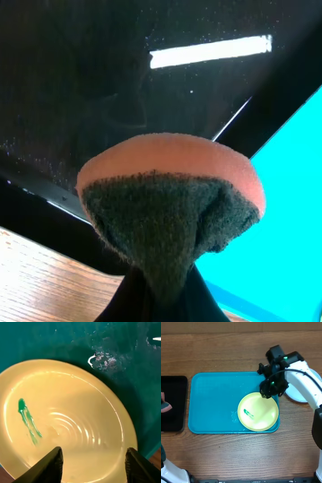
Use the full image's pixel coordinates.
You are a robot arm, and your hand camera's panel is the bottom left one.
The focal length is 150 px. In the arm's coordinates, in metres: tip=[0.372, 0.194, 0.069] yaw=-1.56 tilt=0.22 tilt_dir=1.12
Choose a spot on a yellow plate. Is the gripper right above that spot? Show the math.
Yellow plate: at (63, 411)
Going straight down, the gripper lands at: (106, 413)
Offset right in the picture ≈ -0.051 m
Offset up in the picture ≈ -0.002 m
Picture right, in the arm's axes = (cos(yaw), sin(yaw)) = (cos(-1.56), sin(-1.56)) = (0.011, -1.000)
Picture up, in the arm's axes = (-sin(yaw), cos(yaw)) = (1.000, 0.011)
Move = offset right × picture right + offset up × picture up = -0.051 × (0.011, -1.000) + (-0.002) × (1.000, 0.011) = (-0.003, 0.051) m
Goal = tip + move = (0.372, 0.194) + (-0.003, 0.051) = (0.369, 0.245) m
Distance to move = √((-0.003)² + 0.051²) = 0.051 m
Lined up (within 0.02 m)? 0.051 ≥ 0.02, so no
